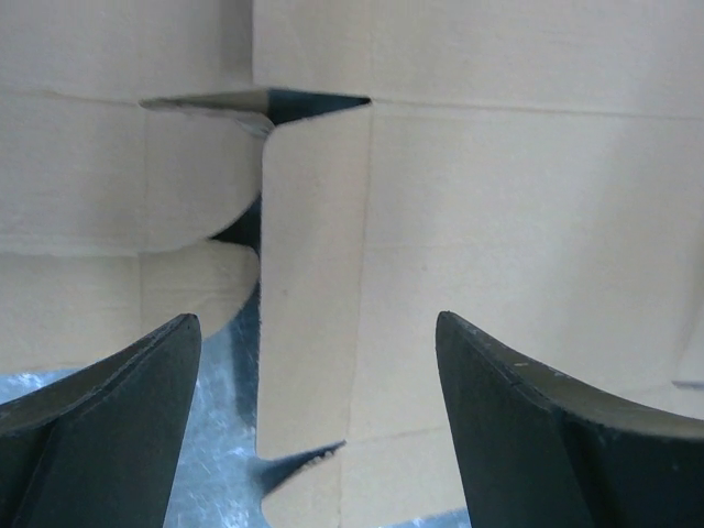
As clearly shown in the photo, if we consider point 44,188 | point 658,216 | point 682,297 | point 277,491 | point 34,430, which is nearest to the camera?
point 34,430

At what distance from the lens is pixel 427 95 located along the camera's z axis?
0.698 feet

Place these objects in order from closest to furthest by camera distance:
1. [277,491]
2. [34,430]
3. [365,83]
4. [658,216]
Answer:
[34,430] → [365,83] → [277,491] → [658,216]

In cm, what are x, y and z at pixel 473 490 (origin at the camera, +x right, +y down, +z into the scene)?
(2.9, 5.4, 11.5)

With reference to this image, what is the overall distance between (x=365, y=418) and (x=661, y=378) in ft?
0.730

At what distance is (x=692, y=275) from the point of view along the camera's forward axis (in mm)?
316

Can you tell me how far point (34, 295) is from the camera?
0.179m

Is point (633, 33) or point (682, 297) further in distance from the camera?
point (682, 297)

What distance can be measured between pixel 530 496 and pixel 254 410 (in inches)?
6.94

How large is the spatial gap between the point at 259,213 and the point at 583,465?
15.7 cm

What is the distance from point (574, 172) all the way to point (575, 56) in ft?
0.182

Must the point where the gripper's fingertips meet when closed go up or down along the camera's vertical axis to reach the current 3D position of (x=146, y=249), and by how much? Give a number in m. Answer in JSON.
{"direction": "up", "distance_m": 0.025}

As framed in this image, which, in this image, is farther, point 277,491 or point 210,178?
point 277,491

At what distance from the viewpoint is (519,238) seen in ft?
0.832

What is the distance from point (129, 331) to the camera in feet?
0.647

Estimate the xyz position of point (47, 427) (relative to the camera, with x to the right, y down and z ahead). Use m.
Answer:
(-0.045, 0.024, 0.066)

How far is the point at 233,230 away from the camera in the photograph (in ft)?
0.662

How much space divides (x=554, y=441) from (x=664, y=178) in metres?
0.261

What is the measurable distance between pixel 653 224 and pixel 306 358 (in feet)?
0.719

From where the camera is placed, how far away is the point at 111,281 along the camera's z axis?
0.616 feet

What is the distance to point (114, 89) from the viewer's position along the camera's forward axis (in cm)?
17.3

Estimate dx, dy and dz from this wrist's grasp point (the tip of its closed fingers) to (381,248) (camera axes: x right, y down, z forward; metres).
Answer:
(0.025, -0.027, 0.079)

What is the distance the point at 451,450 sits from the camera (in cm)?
30.0

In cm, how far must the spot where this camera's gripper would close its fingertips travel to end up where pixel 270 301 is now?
7.0

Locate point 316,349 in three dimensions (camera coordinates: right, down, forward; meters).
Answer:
(-0.018, 0.042, 0.236)

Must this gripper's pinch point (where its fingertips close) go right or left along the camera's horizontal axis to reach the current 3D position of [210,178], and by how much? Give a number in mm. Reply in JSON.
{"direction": "left", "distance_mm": 45}
